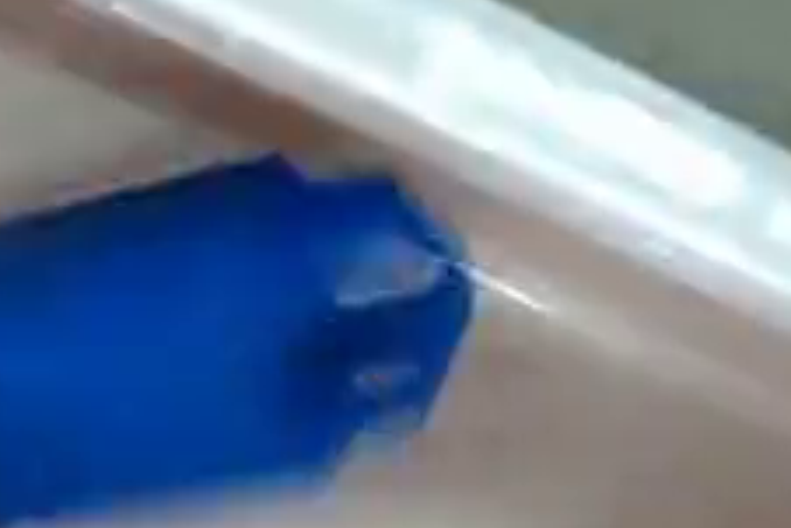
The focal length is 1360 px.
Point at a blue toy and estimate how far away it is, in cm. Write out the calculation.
Pixel: (187, 347)
Edge pixels: (148, 185), (227, 497)
Size in pixels = sqrt((227 - 148)^2 + (497 - 185)^2) = 322 px
Real size: about 6.1 cm
Depth = focal length * real size / size in pixels = 1360 * 6.1 / 322 = 25.8 cm
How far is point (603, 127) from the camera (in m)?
0.139
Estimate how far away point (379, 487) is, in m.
0.298
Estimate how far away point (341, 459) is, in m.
0.295
